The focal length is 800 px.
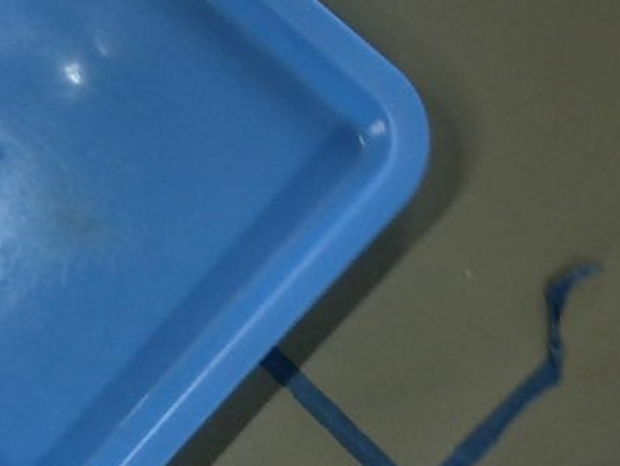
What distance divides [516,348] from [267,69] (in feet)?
0.498

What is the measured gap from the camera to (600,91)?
32.1cm

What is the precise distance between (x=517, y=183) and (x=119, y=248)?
0.168 meters

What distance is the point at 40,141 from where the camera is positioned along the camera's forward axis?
0.343 metres

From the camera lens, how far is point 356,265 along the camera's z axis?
1.087 feet

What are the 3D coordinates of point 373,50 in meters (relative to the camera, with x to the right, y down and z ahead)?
(0.023, -0.068, 0.298)

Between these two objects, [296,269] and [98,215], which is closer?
[296,269]

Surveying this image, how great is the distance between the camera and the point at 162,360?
0.340m

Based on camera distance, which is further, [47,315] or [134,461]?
[47,315]

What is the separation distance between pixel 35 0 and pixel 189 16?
0.071 metres

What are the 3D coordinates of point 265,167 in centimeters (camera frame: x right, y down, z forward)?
(-1.9, -2.7, 33.4)

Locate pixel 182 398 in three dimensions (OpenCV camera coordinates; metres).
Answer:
(-0.050, 0.064, 0.310)

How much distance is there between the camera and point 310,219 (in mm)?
331

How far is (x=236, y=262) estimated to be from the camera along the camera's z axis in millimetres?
336

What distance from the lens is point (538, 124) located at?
32.4 cm

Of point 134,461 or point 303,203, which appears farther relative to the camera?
point 303,203

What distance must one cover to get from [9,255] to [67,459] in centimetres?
9.3

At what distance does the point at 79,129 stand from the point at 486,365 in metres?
0.197

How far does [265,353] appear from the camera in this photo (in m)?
0.306

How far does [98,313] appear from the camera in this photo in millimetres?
342

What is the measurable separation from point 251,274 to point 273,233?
2.0 centimetres
